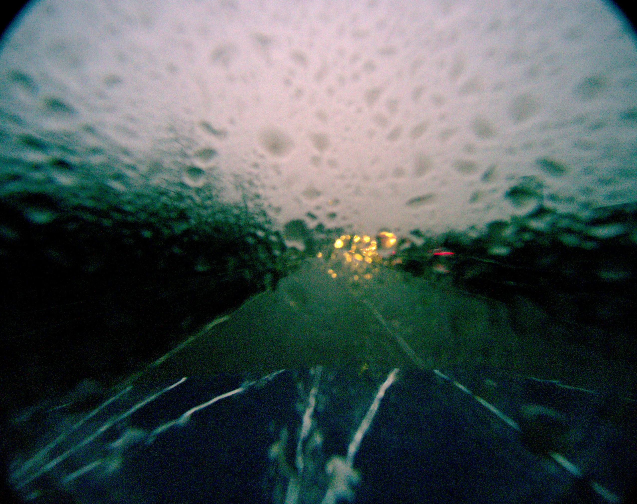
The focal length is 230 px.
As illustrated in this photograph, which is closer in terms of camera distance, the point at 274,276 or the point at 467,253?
the point at 274,276

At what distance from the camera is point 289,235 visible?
74.1 meters

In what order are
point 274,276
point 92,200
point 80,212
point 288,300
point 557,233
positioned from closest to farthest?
1. point 288,300
2. point 274,276
3. point 80,212
4. point 92,200
5. point 557,233

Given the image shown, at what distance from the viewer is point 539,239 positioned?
21.3 meters

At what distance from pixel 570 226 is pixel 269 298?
26.0 meters

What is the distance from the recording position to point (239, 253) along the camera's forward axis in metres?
35.0

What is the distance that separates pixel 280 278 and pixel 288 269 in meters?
5.22

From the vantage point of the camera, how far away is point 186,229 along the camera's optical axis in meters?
31.4

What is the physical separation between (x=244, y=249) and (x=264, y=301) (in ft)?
103

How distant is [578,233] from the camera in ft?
59.6

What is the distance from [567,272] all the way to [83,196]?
26.6 meters

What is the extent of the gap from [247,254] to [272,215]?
10.00 metres

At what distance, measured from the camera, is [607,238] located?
16.0 metres

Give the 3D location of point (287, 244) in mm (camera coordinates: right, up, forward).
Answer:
(-8216, 1875, 59894)

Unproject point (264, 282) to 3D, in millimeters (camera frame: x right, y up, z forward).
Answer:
(-3067, -1755, 12885)

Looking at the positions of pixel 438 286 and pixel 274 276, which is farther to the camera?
pixel 274 276

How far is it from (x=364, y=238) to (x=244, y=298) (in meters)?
6.38

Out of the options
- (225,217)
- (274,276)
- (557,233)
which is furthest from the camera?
(225,217)

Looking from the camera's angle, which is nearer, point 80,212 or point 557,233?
point 80,212

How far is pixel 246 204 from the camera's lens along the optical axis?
43782 mm

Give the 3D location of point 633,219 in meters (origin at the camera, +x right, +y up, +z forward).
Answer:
(20.64, 2.13, 14.76)

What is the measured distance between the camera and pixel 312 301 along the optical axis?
7.71 meters

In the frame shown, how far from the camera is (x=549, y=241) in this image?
20301 mm
